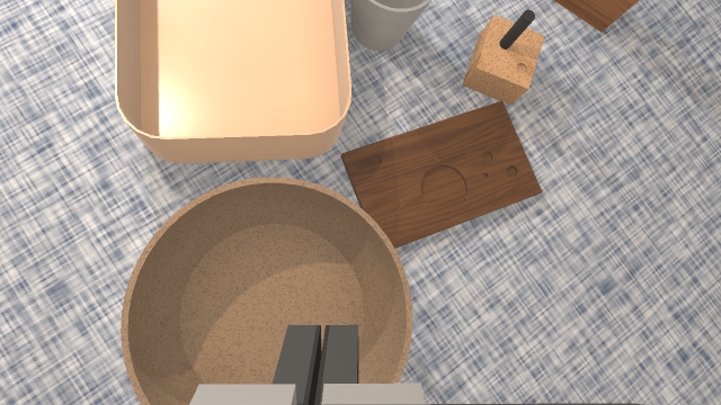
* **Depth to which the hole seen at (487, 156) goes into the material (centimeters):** 0.3 centimetres
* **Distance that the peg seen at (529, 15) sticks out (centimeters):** 5.1 centimetres
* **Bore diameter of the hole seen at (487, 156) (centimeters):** 1.0 centimetres
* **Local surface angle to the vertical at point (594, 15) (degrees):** 0 deg
